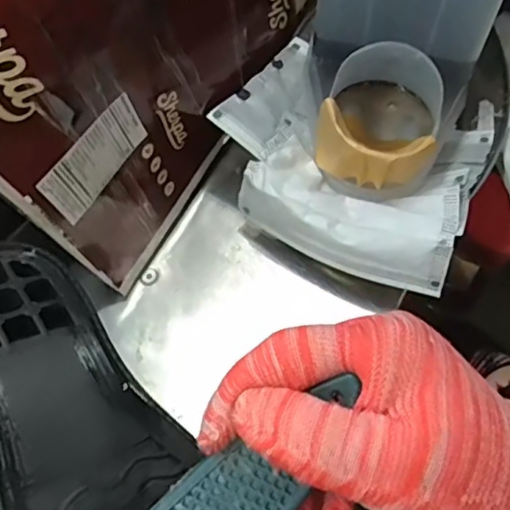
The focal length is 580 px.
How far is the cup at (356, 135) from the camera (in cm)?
44.5
